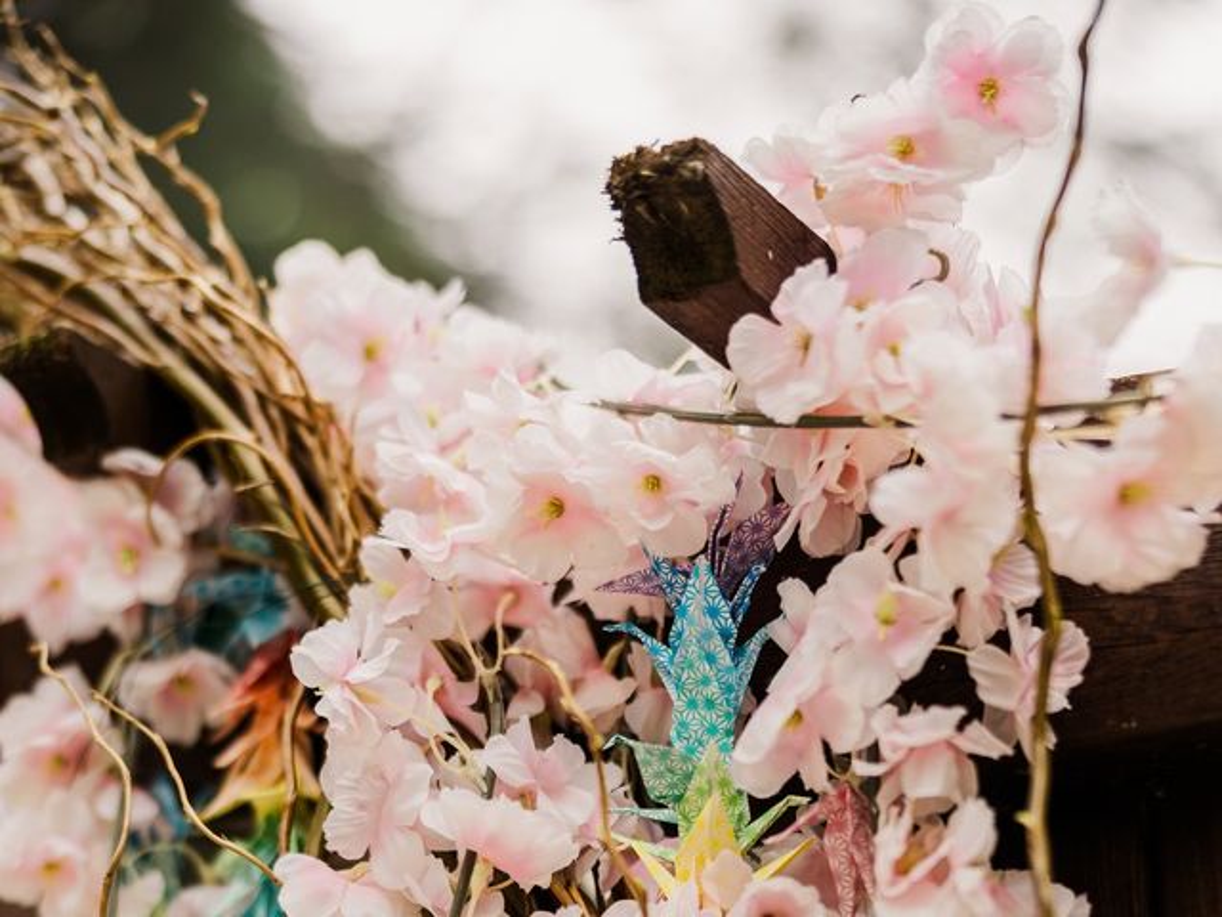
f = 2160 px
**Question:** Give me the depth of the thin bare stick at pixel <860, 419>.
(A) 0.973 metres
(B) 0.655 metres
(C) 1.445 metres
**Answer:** B

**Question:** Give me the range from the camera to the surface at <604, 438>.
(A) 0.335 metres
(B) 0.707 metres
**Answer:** B

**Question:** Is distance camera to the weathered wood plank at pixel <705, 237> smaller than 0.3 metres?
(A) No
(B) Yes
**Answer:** A

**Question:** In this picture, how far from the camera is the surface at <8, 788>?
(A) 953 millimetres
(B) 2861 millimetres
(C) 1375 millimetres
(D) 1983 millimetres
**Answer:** A

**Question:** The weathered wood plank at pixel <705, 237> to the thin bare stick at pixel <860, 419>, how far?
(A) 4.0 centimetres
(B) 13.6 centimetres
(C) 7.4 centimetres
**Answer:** C

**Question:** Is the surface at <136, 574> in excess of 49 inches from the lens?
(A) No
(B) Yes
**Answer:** A

